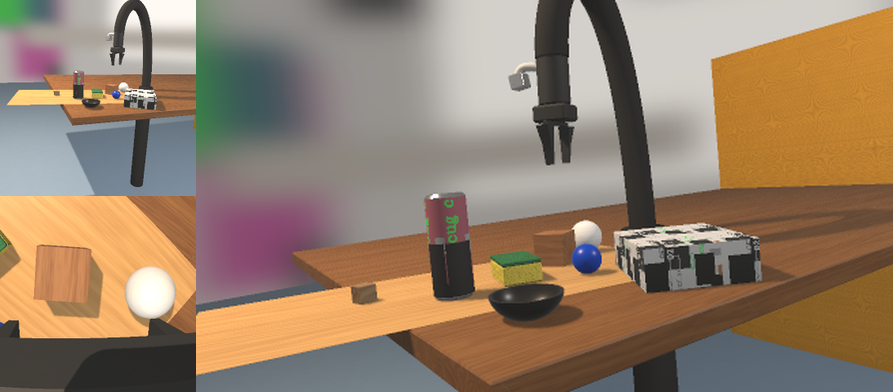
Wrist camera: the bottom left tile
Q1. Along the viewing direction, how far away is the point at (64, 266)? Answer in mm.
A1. 232 mm.

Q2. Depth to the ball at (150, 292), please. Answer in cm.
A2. 24.6 cm.

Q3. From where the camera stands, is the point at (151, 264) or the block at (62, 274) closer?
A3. The block at (62, 274).

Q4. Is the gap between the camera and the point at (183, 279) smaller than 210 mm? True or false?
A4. False.

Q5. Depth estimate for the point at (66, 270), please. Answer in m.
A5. 0.233 m.

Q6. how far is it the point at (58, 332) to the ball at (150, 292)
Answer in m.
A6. 0.122 m.

